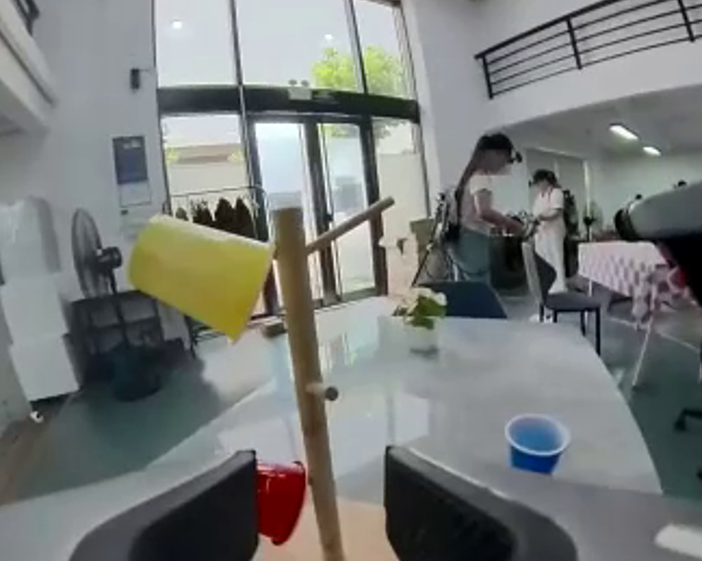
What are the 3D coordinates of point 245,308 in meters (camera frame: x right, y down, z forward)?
(-0.060, 0.016, 0.181)

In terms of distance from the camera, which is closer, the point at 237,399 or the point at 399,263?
the point at 237,399

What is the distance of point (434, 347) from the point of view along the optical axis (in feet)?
2.641

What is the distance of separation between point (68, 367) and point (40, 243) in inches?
41.58

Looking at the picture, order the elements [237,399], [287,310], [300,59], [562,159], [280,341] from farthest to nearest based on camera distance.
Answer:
[562,159] > [300,59] > [280,341] > [237,399] > [287,310]

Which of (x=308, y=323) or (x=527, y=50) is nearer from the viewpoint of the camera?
(x=308, y=323)

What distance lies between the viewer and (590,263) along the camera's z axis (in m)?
2.267

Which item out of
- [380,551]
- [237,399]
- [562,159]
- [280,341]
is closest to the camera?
[380,551]

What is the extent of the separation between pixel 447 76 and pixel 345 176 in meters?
2.460

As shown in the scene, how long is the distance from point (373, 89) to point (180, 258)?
4.985 metres

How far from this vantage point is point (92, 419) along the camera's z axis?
71.00 inches

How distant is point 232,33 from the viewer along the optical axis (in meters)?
3.185

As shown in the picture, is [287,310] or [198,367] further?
[198,367]

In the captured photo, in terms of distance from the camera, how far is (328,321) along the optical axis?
12.017ft

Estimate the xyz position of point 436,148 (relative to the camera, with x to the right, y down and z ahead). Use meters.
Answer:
(1.267, -1.937, 4.589)

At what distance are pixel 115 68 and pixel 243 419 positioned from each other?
3682 millimetres

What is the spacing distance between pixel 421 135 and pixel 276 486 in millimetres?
5302

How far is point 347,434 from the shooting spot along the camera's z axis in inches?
19.18

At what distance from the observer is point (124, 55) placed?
2457mm

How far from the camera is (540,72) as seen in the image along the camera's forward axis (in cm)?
420.7

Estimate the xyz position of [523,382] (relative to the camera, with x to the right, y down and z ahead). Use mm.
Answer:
(337, 194, 586)

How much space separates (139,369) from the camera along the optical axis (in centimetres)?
226.2

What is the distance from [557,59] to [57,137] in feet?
20.104
